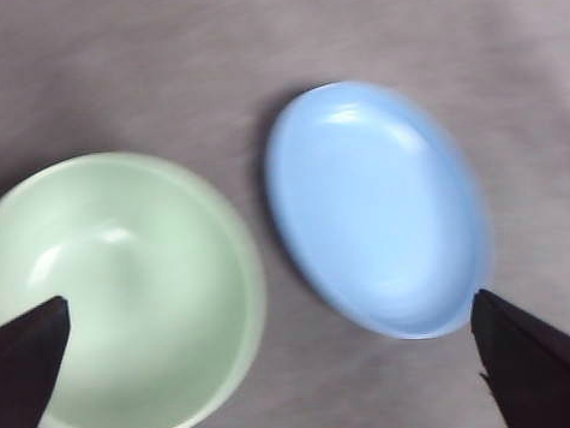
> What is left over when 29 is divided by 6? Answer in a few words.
A remainder of 5
> How far in front of the tool tip does the green bowl located at (114, 298) sit along the gripper's pointing direction, ignoring sideways offset?
Roughly 16cm ahead of the tips.
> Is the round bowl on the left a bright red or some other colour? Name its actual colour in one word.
Green
> gripper has to go left to reach the blue plate located at (375, 206)?
Nope.
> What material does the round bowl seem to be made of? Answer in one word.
Plastic
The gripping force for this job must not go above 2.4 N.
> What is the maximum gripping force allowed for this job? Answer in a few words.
2.4 N
> Please estimate how far the blue plate located at (375, 206) lies ahead of the gripper tips along its pointing axis.
Approximately 29cm.
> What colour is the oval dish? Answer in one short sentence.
The oval dish is light blue.
